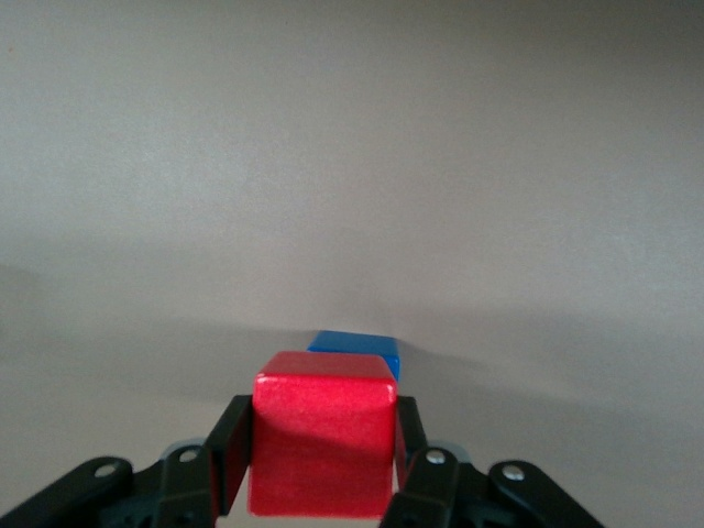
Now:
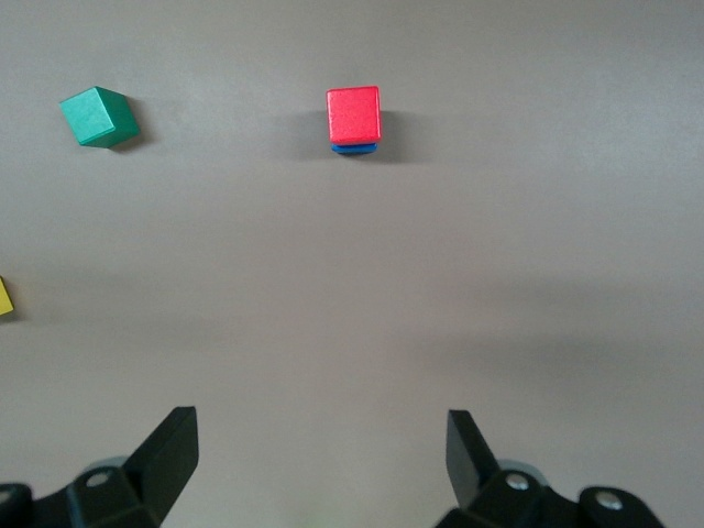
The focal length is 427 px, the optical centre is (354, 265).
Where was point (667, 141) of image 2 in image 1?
out of view
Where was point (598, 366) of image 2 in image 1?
out of view
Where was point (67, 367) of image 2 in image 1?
out of view
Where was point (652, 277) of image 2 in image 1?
out of view
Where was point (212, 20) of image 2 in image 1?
[119, 143]
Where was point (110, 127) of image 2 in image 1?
out of view
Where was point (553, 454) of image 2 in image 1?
out of view
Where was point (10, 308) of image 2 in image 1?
out of view
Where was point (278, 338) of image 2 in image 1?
out of view
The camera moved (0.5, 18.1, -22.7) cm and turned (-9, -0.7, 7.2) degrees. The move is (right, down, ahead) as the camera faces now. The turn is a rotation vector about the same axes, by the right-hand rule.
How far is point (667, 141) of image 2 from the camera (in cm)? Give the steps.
Match in image 1: out of view, so can't triangulate
Depth ≈ 48.1 cm
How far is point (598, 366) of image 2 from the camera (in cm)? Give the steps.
Match in image 1: out of view, so can't triangulate
Depth ≈ 53.9 cm
